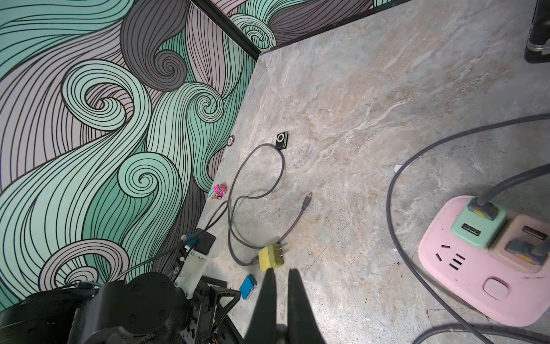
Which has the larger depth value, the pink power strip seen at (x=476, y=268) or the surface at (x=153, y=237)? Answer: The surface at (x=153, y=237) is farther.
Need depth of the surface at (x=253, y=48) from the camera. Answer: The camera is 27.8 inches from the surface at (x=253, y=48).
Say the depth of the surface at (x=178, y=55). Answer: I'd say 22.9 inches.
